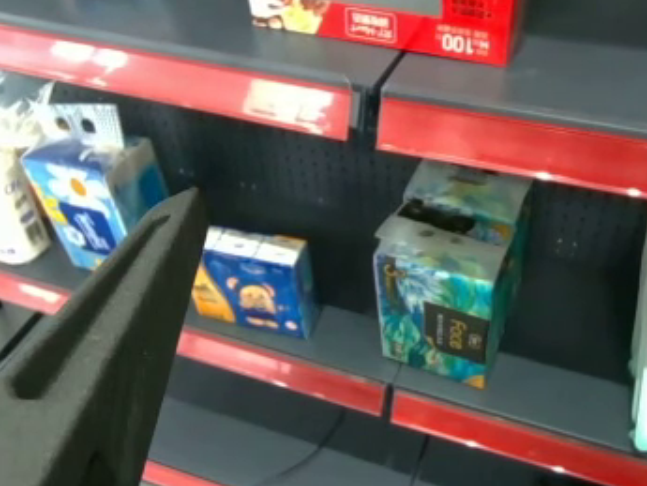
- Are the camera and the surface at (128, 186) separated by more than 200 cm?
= Nope.
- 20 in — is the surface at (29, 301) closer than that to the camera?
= Nope.
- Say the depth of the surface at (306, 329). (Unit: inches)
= 30.1
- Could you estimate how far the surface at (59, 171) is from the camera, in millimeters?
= 762
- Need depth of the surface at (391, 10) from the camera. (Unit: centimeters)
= 49.5
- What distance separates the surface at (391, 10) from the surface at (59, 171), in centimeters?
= 46.3
